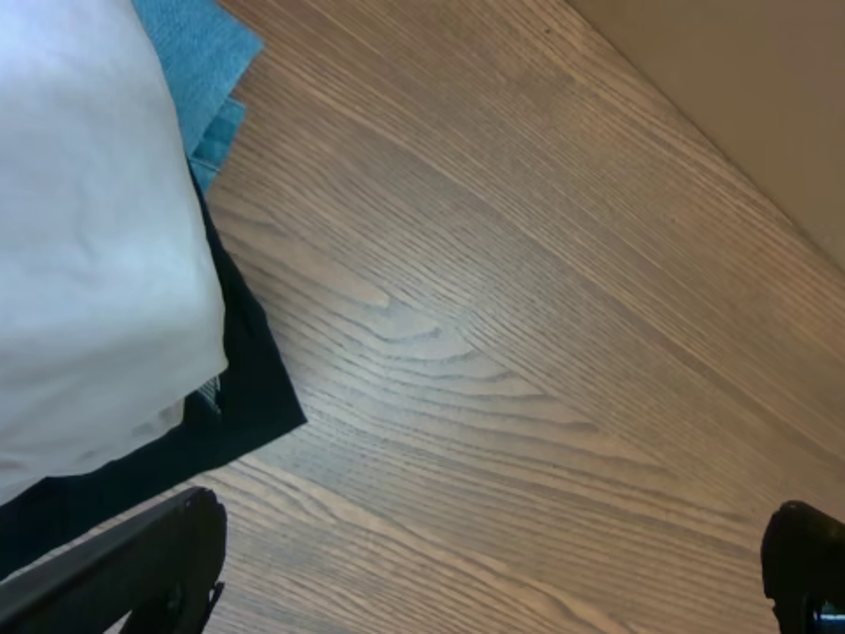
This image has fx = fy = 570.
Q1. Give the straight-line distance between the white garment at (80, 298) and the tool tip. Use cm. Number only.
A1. 17.8

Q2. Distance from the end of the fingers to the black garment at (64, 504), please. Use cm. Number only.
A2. 26.8

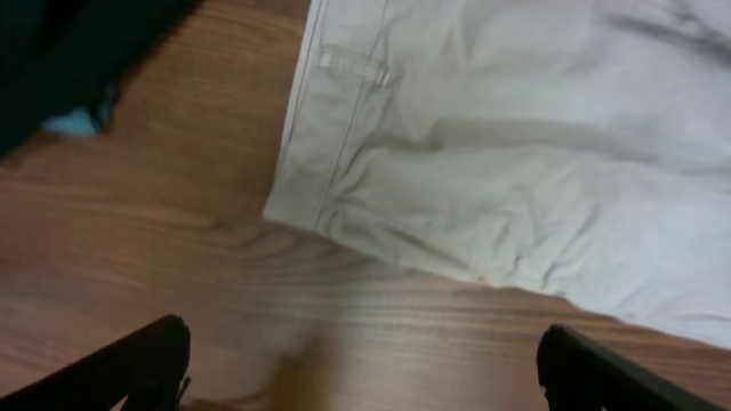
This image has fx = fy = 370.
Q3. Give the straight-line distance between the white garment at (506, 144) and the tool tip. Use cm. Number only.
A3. 21.8

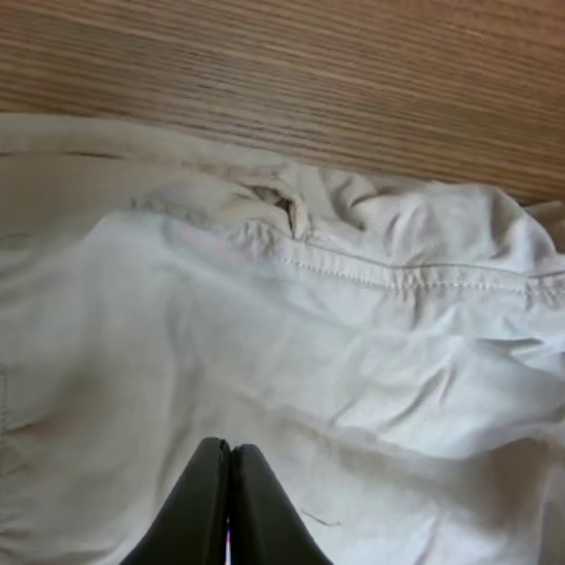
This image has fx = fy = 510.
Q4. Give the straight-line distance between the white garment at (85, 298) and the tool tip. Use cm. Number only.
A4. 10.4

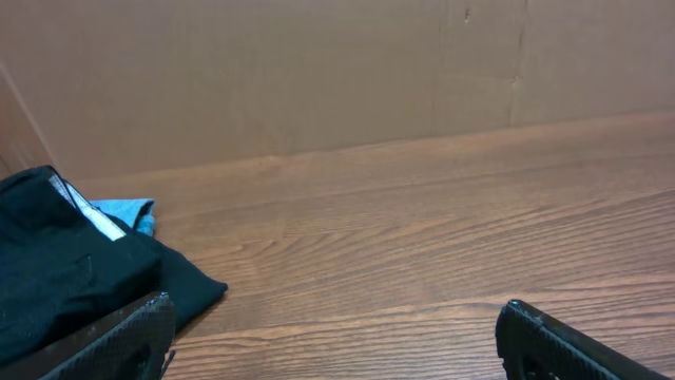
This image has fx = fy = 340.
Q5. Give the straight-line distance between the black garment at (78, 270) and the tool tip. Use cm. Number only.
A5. 27.4

